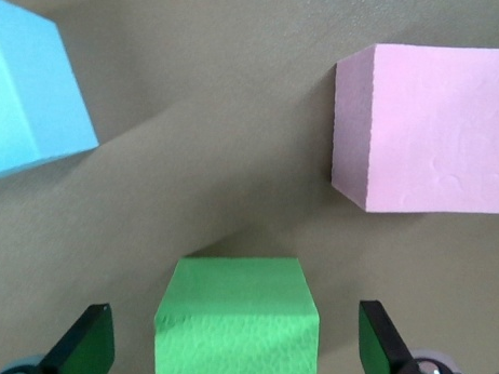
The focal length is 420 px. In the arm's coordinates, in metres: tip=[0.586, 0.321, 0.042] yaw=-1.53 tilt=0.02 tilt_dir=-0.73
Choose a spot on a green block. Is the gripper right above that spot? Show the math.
Green block: pixel (235, 318)
Going straight down, the gripper lands at: (236, 309)
Error right in the picture ≈ 0.000 m
Error up in the picture ≈ 0.004 m
Picture right, in the arm's axes = (cos(yaw), sin(yaw)) = (cos(-1.53), sin(-1.53)) = (0.041, -0.999)
Picture up, in the arm's axes = (-sin(yaw), cos(yaw)) = (0.999, 0.041)
Move = error right × picture right + error up × picture up = 0.000 × (0.041, -0.999) + 0.004 × (0.999, 0.041) = (0.004, 0.000) m
Goal = tip + move = (0.586, 0.321) + (0.004, 0.000) = (0.590, 0.321) m
Length of the move = √(0.004² + 0.000²) = 0.004 m
Lined up (within 0.02 m)? 0.004 < 0.02, so yes
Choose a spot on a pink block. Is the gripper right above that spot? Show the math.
Pink block: pixel (435, 123)
Going straight down, the gripper lands at: (236, 309)
Error right in the picture ≈ 0.072 m
Error up in the picture ≈ 0.071 m
Picture right, in the arm's axes = (cos(yaw), sin(yaw)) = (cos(-1.53), sin(-1.53)) = (0.041, -0.999)
Picture up, in the arm's axes = (-sin(yaw), cos(yaw)) = (0.999, 0.041)
Move = error right × picture right + error up × picture up = 0.072 × (0.041, -0.999) + 0.071 × (0.999, 0.041) = (0.074, -0.069) m
Goal = tip + move = (0.586, 0.321) + (0.074, -0.069) = (0.660, 0.252) m
Length of the move = √(0.074² + (-0.069)²) = 0.101 m
Lined up (within 0.02 m)? 0.101 ≥ 0.02, so no
